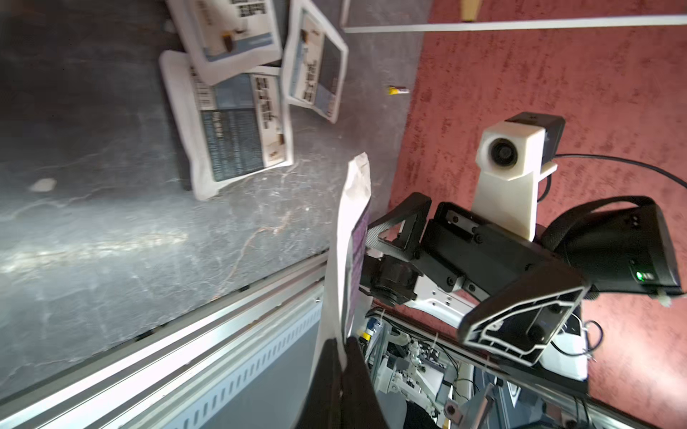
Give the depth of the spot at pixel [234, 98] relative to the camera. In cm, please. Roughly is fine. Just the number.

20

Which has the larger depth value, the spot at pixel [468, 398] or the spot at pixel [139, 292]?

spot at pixel [468, 398]

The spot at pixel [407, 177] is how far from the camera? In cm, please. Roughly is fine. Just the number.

79

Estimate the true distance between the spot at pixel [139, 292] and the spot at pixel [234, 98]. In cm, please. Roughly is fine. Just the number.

16

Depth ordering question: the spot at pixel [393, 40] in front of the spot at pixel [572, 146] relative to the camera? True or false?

True.

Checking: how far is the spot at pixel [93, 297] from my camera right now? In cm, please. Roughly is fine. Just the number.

16

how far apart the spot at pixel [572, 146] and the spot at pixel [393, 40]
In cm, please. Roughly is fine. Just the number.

51

